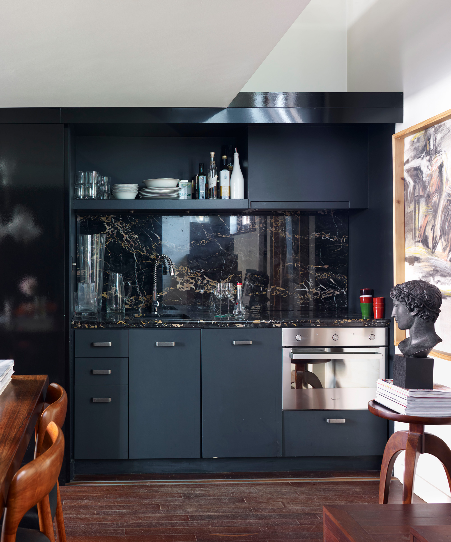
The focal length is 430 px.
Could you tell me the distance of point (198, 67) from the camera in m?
2.17

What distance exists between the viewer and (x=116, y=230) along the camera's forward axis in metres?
3.28

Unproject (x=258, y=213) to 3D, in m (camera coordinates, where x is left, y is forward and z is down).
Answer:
(-0.26, 3.35, -0.45)

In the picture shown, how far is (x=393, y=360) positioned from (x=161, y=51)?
171cm

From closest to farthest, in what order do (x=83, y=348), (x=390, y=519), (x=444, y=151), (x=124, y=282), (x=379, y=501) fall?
(x=390, y=519) → (x=379, y=501) → (x=444, y=151) → (x=83, y=348) → (x=124, y=282)

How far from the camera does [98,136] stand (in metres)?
3.23

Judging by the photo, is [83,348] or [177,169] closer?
[83,348]

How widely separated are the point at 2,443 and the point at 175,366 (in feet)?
5.63

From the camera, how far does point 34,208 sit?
272 cm

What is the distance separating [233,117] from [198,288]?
129 cm

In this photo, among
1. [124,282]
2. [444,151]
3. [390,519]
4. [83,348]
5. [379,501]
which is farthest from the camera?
[124,282]

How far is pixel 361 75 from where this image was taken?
333cm

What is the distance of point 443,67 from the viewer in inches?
92.6

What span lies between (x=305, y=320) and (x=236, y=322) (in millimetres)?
439

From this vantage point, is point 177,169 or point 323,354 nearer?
point 323,354

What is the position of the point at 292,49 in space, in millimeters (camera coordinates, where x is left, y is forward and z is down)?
(-557, 3527, -1832)

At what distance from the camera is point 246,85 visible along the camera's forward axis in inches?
139

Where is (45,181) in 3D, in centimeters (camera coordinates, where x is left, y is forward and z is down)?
(115, 273, -57)

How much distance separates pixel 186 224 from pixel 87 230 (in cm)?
76

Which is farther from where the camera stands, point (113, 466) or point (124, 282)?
point (124, 282)

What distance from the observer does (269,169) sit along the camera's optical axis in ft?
9.87

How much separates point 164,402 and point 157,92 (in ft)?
6.18

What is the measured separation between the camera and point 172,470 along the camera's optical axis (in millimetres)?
2730
